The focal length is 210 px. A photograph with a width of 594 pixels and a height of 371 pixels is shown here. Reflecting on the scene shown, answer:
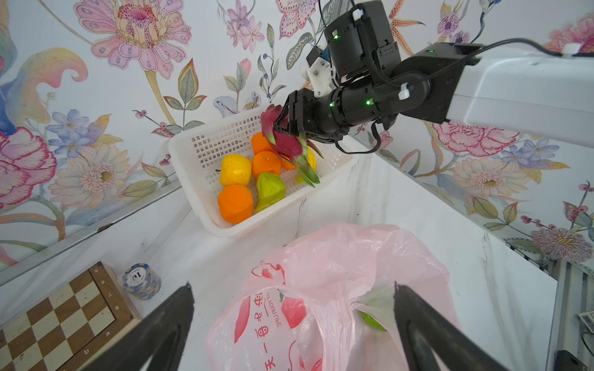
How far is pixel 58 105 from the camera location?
1.024 feet

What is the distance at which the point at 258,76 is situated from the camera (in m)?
0.540

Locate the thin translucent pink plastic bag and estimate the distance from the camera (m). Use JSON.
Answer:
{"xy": [338, 256], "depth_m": 0.284}

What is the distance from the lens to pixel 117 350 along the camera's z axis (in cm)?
6.1

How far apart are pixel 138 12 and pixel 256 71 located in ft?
0.836

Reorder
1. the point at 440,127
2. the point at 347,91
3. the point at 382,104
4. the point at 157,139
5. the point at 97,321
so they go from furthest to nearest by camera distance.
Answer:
1. the point at 440,127
2. the point at 157,139
3. the point at 97,321
4. the point at 347,91
5. the point at 382,104

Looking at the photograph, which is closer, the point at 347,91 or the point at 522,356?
the point at 347,91

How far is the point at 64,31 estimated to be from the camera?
27.7 centimetres

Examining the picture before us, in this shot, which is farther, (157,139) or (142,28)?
(157,139)

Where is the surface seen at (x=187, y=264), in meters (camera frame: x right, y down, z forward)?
(-0.199, 0.146, 0.388)

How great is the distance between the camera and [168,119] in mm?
437

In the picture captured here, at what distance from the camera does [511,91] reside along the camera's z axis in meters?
0.163

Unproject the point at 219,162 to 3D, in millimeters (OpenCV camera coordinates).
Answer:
(-190, -44, 528)

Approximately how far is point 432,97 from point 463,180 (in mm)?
485

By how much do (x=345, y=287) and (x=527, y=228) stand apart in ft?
1.821

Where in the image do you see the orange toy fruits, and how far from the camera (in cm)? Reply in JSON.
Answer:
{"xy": [235, 206], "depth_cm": 40.2}

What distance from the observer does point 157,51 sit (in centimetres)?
36.2

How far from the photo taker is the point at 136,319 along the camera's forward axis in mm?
315

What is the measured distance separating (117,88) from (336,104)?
1.197 ft
